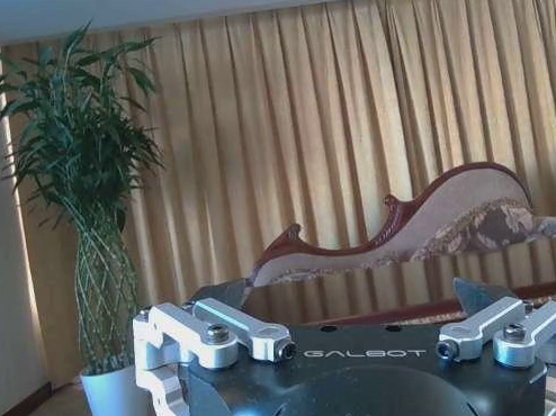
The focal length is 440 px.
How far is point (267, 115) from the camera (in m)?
3.06
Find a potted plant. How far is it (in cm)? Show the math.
Position in the image: (82, 153)
Edge pixels: (66, 37), (91, 412)
Span in pixels = sqrt((91 - 66)^2 + (412 - 37)^2) = 376 px
True span ≈ 187.8 cm
Depth = focal length * true span / span in pixels = 440 * 187.8 / 376 = 219.8 cm
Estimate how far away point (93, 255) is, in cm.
228.2
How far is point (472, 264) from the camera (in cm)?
116.4
